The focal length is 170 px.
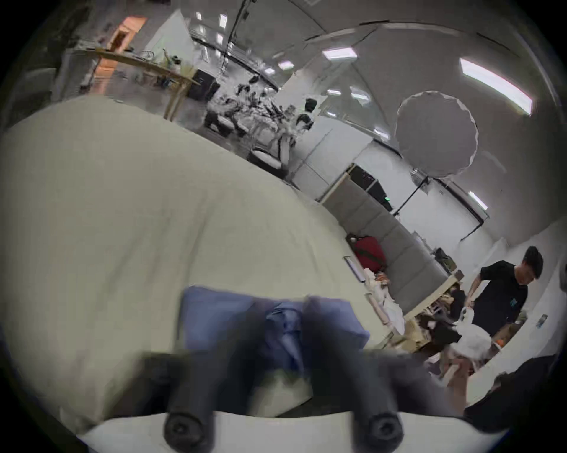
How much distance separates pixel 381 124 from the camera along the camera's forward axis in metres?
6.697

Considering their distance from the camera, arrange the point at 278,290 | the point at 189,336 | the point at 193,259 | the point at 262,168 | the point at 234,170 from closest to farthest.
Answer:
the point at 189,336 → the point at 193,259 → the point at 278,290 → the point at 234,170 → the point at 262,168

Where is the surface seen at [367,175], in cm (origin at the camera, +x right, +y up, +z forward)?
(225.8, 138.0, 401.5)

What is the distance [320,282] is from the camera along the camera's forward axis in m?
0.492

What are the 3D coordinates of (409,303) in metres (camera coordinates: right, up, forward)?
(0.730, -0.448, 0.728)

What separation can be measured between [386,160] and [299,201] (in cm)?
730.8

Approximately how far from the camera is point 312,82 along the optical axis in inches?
170.45

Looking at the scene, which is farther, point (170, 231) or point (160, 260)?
point (170, 231)

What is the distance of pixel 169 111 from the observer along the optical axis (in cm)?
111.9

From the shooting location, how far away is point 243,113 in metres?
3.954

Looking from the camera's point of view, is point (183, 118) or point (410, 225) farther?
point (410, 225)

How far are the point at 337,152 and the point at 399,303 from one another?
2.872 m

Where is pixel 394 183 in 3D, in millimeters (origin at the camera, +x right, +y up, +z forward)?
(4540, 1770, 5784)

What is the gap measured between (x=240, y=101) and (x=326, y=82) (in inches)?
150.25

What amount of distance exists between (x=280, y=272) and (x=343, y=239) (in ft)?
2.559

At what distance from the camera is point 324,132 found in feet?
10.618

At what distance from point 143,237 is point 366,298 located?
2.555 ft

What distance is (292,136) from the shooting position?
7.546ft

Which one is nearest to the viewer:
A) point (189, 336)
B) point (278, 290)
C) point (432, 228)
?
point (189, 336)

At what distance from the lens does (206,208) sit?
15.48 inches

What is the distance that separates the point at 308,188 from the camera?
3.264 metres

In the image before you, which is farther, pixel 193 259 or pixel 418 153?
pixel 418 153

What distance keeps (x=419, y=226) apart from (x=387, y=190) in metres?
2.069
